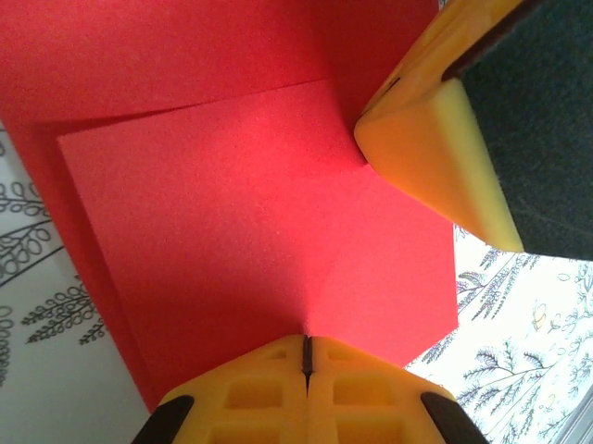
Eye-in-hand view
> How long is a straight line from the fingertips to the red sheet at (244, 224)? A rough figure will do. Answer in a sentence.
It's 4 cm.
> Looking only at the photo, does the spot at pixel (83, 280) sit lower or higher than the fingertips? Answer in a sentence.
The spot at pixel (83, 280) is higher in the photo.
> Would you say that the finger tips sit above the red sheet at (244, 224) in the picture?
No.
